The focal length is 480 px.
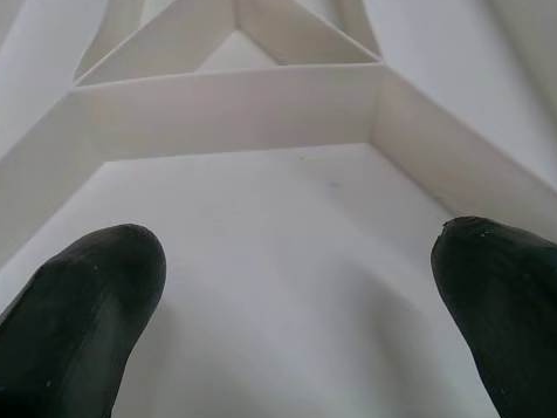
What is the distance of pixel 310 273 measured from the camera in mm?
127

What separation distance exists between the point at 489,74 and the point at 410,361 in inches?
4.15

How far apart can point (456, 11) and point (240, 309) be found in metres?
0.141

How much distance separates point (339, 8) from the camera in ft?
0.604

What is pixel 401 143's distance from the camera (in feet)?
0.469

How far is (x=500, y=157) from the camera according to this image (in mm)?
121

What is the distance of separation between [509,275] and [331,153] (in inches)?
3.27

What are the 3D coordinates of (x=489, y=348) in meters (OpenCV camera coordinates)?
(0.036, 0.024, 0.082)

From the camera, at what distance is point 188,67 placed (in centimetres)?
15.7

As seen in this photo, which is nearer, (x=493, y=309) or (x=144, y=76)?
(x=493, y=309)

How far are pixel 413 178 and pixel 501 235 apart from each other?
0.208ft

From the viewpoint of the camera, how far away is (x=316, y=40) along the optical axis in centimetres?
15.6

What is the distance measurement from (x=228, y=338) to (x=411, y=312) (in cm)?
4.6

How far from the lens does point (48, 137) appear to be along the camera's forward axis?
13.6 centimetres

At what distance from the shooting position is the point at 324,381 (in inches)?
4.33

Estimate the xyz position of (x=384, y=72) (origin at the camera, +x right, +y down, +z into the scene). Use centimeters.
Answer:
(3.0, -3.9, 13.7)

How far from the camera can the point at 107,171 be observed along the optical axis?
145 mm

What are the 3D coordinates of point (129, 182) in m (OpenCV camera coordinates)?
(-0.046, -0.008, 0.144)

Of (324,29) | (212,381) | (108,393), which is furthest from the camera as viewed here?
(324,29)

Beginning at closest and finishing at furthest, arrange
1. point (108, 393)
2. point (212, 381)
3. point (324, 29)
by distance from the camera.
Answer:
point (108, 393) → point (212, 381) → point (324, 29)

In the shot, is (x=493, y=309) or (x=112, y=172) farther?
(x=112, y=172)

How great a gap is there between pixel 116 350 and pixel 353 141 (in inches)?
4.04

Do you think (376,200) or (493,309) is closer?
(493,309)
